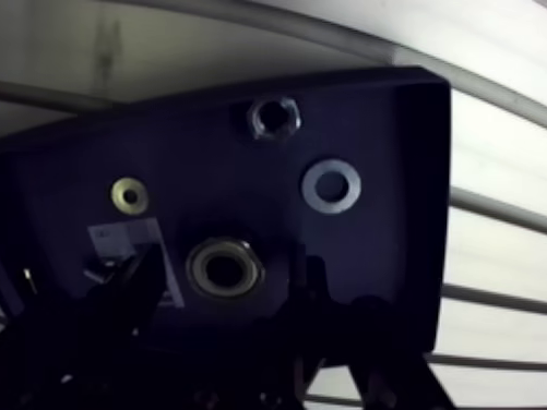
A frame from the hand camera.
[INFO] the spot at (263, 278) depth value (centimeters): 17.7
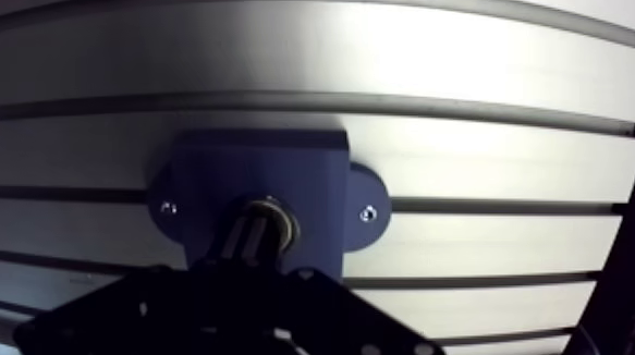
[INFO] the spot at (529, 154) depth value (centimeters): 19.0
